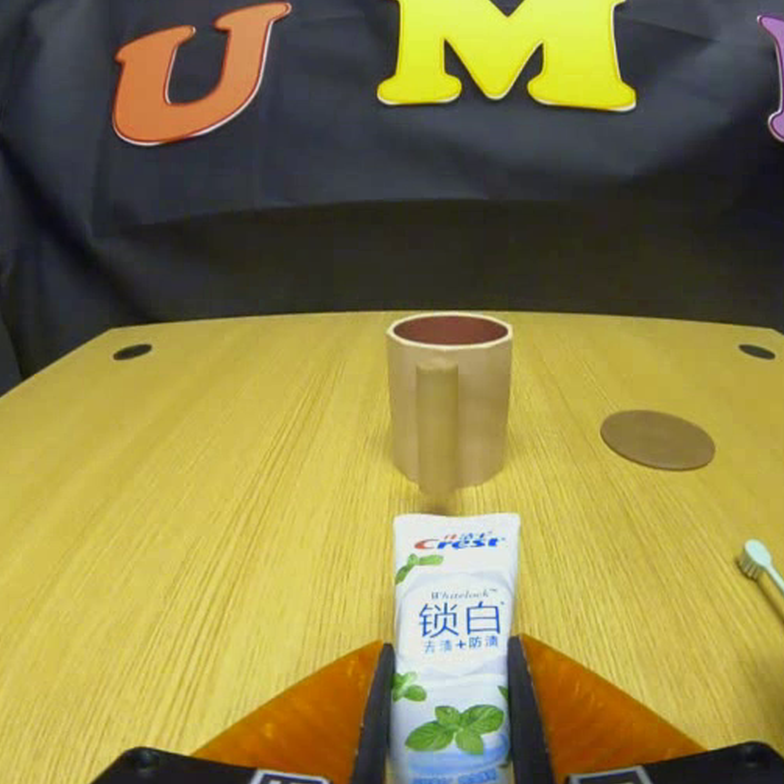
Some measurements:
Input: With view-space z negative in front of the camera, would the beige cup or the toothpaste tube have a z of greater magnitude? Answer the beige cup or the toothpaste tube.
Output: The beige cup.
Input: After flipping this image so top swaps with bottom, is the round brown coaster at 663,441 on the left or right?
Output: Right.
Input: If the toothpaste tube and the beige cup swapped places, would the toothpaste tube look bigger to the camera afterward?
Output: No.
